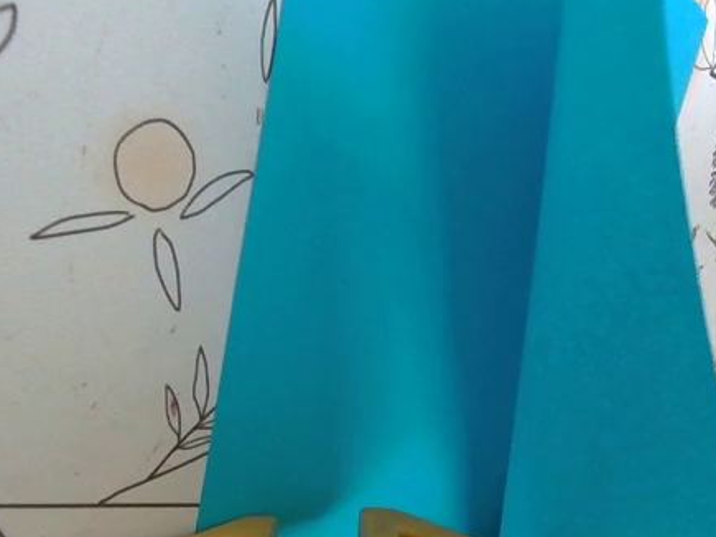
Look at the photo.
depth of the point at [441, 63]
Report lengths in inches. I'd estimate 3.5in.
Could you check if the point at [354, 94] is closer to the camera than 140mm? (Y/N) Y
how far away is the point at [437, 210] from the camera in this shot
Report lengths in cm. 9.5cm, roughly.
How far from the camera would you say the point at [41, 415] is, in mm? Approximately 64mm.
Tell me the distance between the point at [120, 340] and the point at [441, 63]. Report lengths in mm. About 55mm apart.
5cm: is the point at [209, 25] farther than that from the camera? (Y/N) Y
